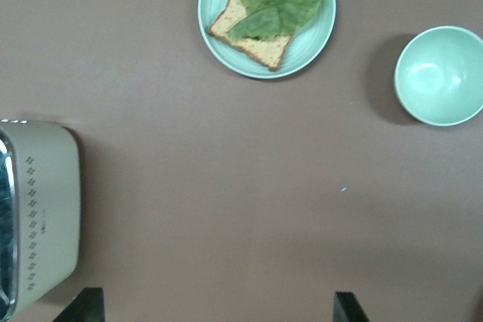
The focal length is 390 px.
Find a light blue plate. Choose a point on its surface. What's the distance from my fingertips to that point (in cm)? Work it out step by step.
Where the fingertips would meet: at (219, 312), depth ≈ 16.4 cm
Light blue plate: at (308, 42), depth ≈ 57.7 cm
Ahead = object depth - fingertip depth = 57.7 - 16.4 = 41.3 cm
Right of the fingertips ≈ 10.6 cm
Down from the fingertips ≈ -24.4 cm
Distance = √(ahead² + right² + down²) = √(41.3² + 10.6² + (-24.4)²) = 49.1 cm
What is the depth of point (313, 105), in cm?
59.3
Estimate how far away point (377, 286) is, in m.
0.605
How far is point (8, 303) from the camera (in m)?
0.460
